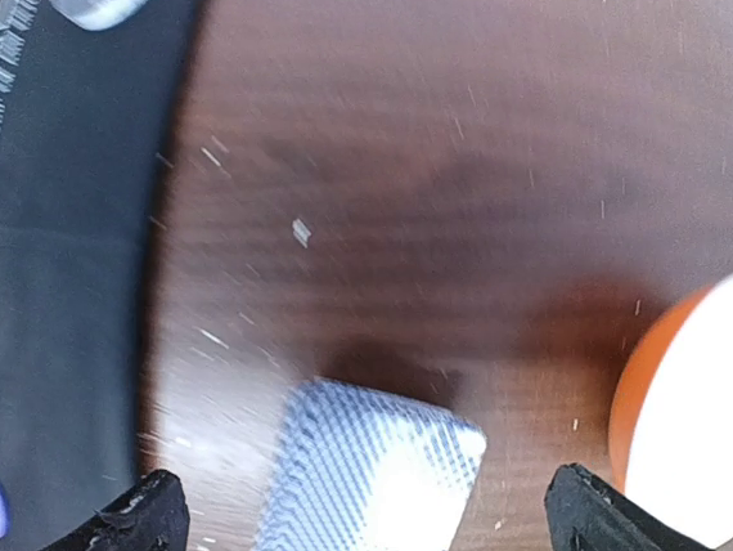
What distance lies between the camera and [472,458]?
14.7 cm

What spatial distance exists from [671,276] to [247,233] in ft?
0.64

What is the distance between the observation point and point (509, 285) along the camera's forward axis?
17.1 centimetres

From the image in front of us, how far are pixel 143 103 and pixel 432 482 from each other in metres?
0.19

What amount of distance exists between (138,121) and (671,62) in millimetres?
262

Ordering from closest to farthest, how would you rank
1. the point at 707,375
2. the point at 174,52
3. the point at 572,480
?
the point at 572,480
the point at 707,375
the point at 174,52

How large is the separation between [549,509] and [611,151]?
15.4cm

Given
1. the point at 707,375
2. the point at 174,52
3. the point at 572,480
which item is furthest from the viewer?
the point at 174,52

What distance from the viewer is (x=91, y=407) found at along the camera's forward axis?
0.519ft

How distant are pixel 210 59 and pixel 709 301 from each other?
215 mm

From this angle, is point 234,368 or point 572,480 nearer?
point 572,480

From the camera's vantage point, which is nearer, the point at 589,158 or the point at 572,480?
the point at 572,480

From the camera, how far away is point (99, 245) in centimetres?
15.8

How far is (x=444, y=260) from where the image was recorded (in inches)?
6.67

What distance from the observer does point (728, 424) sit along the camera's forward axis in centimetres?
12.1

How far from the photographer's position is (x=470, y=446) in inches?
5.77

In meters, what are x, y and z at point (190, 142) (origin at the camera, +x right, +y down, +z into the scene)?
(-0.072, -0.054, 0.163)

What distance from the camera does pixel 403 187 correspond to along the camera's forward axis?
168 mm

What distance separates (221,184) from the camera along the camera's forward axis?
165mm

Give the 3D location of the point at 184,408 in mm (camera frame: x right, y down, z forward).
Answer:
(-76, 56, 166)

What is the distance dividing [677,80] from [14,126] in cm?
33.7

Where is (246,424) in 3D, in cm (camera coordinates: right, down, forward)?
(-4.9, 6.1, 16.8)
